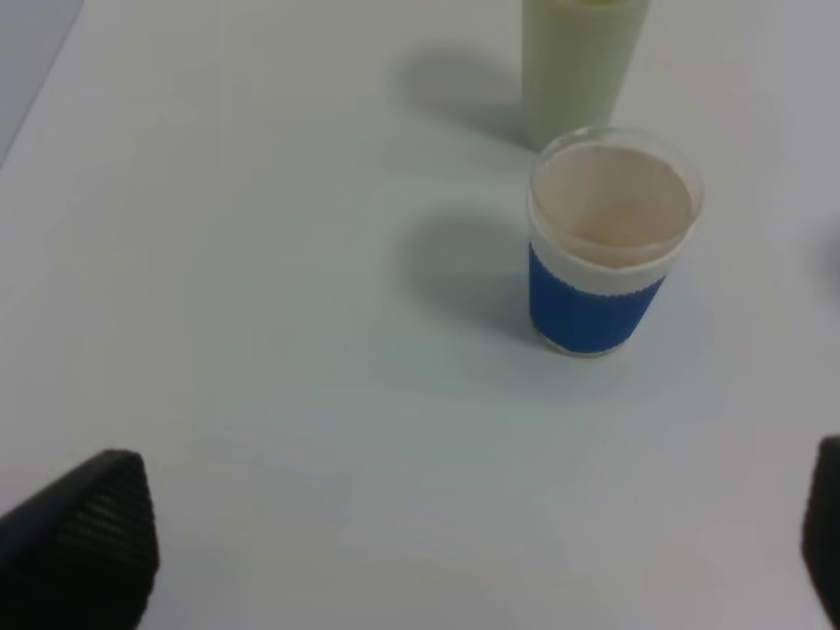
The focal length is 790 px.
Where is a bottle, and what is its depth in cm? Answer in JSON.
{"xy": [579, 42], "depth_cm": 41.1}
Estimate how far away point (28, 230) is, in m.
0.463
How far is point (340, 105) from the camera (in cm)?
52.7
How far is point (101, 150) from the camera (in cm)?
50.2
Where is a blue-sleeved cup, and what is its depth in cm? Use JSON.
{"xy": [617, 196], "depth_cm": 38.0}
